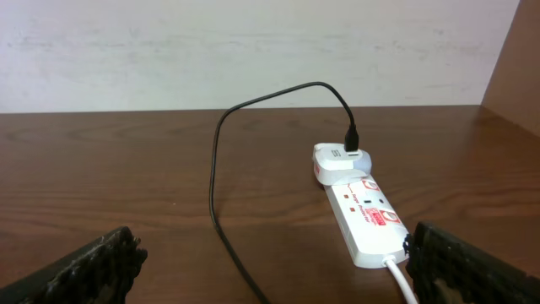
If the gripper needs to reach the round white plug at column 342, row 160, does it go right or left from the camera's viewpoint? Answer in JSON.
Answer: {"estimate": "right"}
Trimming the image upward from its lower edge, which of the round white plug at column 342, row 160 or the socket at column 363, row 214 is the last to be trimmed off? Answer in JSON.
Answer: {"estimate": "the round white plug"}
